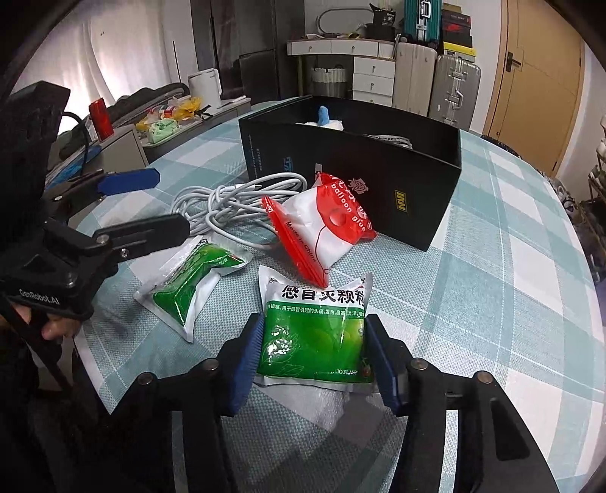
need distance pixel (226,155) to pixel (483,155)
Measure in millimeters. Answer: 437 mm
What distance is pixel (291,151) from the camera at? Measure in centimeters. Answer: 16.5 cm
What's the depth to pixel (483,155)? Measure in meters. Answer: 0.313 m
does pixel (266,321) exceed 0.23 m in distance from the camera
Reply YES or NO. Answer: NO
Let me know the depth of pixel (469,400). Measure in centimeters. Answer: 5.8 cm
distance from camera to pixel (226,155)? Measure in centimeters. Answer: 27.8 cm
